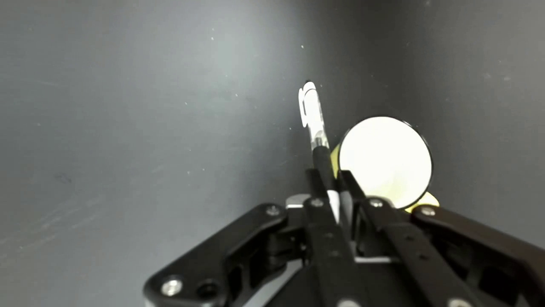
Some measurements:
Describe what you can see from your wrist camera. Your black gripper reaches in from the bottom of the view, over a dark grey surface. A white and black pen lies at its tip, beside a yellow object with a round white top. The rest of the surface is mostly bare, with a few small light specks.
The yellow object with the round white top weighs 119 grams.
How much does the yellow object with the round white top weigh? It weighs 119 grams.
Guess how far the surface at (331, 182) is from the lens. The depth is 16.7 centimeters.
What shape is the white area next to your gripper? It is round, close to a circle.
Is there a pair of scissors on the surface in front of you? No, there are no scissors in view.
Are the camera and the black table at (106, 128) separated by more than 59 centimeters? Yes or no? No
